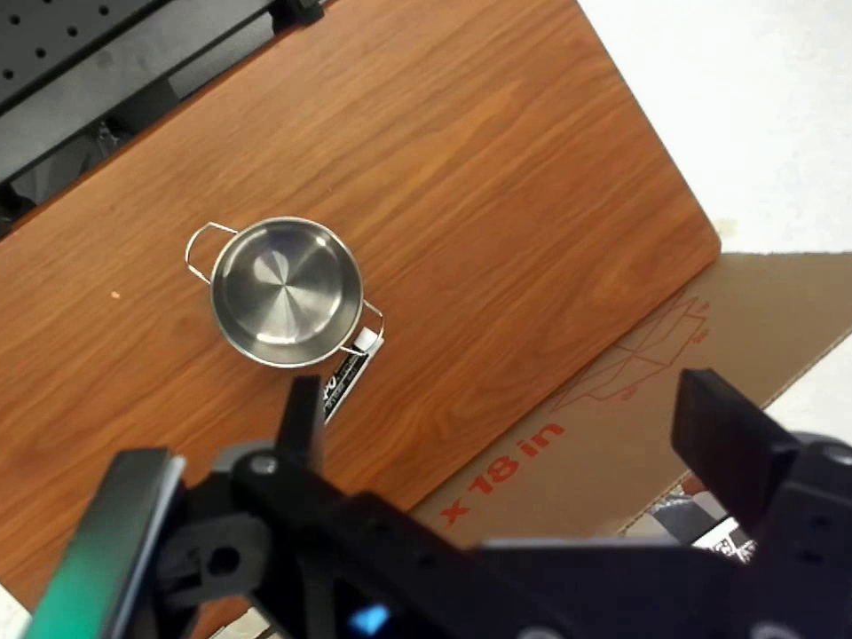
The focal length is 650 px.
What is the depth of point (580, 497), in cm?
39.9
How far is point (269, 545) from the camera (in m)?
0.12
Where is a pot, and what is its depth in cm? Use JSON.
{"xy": [287, 288], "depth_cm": 46.7}
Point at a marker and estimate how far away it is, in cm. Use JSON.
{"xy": [348, 381], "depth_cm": 48.0}
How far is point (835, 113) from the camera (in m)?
1.39
